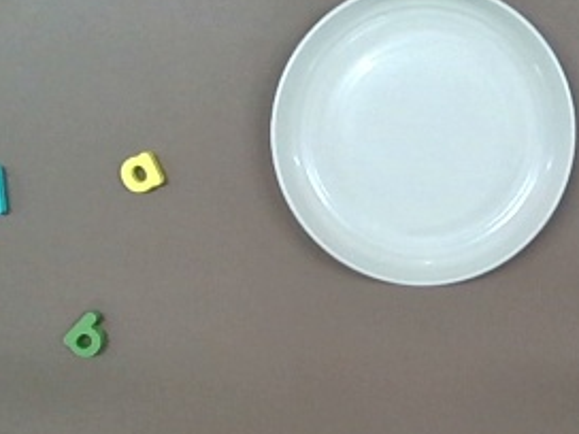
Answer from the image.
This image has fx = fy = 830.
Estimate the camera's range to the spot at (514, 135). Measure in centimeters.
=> Approx. 54.1 cm
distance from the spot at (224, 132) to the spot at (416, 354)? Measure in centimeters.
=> Approx. 20.5 cm
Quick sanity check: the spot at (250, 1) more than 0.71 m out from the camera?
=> No
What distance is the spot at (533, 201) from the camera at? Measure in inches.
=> Approx. 21.1 in
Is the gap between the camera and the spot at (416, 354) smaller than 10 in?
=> No
